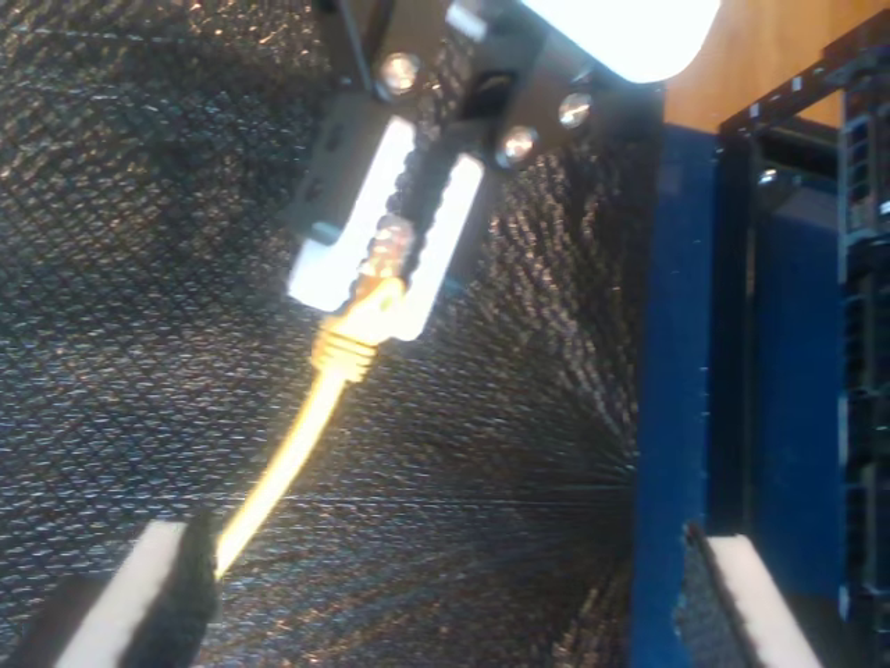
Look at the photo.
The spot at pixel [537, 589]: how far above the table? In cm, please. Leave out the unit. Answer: 0.0
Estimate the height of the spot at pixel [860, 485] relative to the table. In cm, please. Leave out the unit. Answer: 11.1
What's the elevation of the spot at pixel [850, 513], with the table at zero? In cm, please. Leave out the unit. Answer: 10.4
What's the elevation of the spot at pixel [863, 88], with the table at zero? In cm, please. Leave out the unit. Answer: 10.4
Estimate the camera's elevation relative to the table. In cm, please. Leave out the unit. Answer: 48.2
